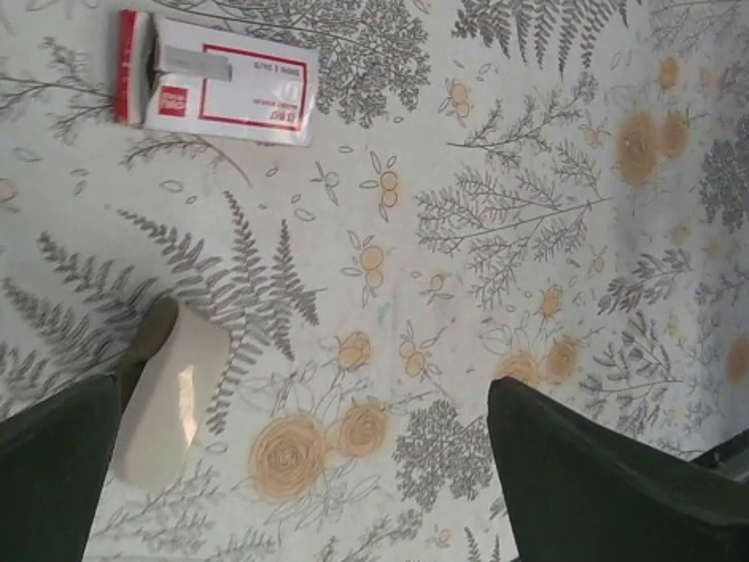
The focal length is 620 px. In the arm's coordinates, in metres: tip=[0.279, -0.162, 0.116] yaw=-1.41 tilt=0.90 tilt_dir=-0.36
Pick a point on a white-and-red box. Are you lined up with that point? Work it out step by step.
White-and-red box: pixel (196, 80)
Where the gripper would land, going straight down: (186, 337)
Error right in the picture ≈ 0.010 m
Error up in the picture ≈ 0.089 m
Picture right, in the arm's axes = (cos(yaw), sin(yaw)) = (cos(-1.41), sin(-1.41)) = (0.160, -0.987)
Picture up, in the arm's axes = (-sin(yaw), cos(yaw)) = (0.987, 0.160)
Move = error right × picture right + error up × picture up = 0.010 × (0.160, -0.987) + 0.089 × (0.987, 0.160) = (0.089, 0.004) m
New position = tip + move = (0.279, -0.162) + (0.089, 0.004) = (0.368, -0.158) m
Length of the move = √(0.089² + 0.004²) = 0.089 m
Lined up (within 0.02 m)? 0.089 ≥ 0.02, so no
